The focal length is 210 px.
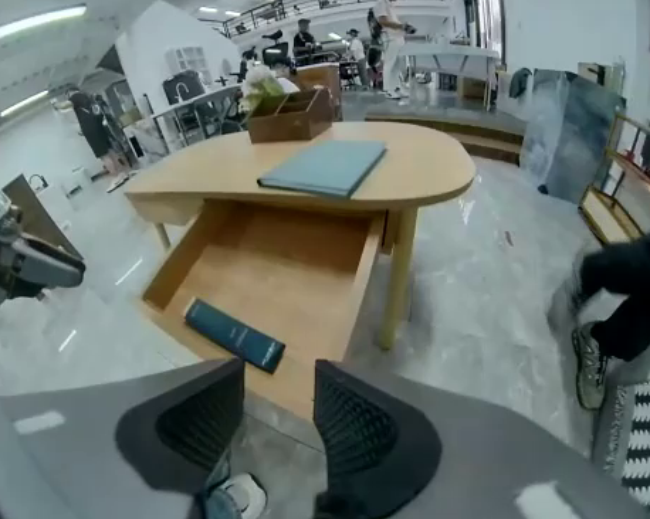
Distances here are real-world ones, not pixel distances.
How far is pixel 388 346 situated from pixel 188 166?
735 millimetres

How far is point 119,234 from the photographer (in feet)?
3.741

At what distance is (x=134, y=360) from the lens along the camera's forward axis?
0.499m

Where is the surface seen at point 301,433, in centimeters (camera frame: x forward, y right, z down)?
(41.3, -3.6, 39.9)

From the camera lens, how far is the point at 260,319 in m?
0.305

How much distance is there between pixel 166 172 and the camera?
484 mm

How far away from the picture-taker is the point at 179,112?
2.544m

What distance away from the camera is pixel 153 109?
2.886 metres

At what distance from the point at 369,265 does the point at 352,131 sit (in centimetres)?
42.5

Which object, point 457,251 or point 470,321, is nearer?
point 470,321

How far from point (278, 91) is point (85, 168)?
689.5cm

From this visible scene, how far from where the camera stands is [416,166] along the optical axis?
32.1 cm

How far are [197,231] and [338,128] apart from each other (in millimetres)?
474

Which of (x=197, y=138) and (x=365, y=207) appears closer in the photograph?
(x=365, y=207)

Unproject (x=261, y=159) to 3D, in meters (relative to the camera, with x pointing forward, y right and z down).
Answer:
(0.417, -0.129, -0.216)

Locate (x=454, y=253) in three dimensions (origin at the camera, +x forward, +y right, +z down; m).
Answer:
(0.816, 0.515, -0.023)

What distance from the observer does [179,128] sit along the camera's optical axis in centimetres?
271.6

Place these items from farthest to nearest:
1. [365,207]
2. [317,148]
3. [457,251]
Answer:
[457,251]
[317,148]
[365,207]

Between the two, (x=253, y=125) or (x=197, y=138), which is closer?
(x=253, y=125)

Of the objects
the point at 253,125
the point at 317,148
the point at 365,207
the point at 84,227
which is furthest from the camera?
the point at 84,227

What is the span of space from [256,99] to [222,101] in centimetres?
308.4

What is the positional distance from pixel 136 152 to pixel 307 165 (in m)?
4.702

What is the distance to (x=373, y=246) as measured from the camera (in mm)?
273
